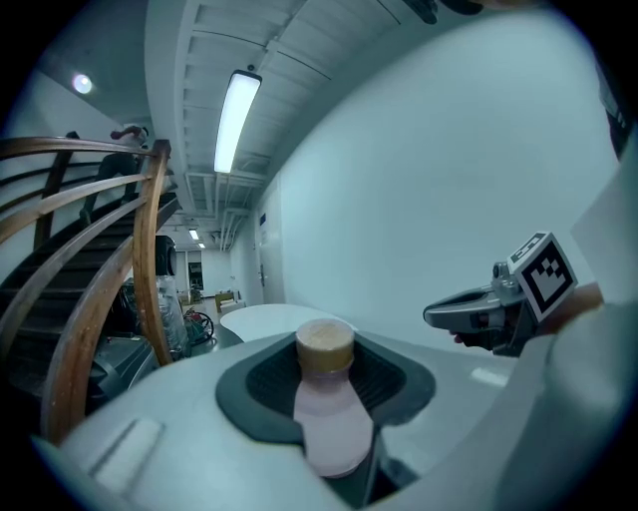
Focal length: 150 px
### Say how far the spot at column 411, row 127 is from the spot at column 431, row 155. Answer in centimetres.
16.9 cm

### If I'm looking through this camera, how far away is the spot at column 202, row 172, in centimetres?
147.2 cm

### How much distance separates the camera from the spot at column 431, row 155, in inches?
16.8 in

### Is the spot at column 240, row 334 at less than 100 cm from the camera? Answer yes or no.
Yes

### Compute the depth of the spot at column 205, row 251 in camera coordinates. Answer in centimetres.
379.0 cm

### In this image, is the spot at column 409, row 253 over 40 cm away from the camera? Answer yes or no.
Yes

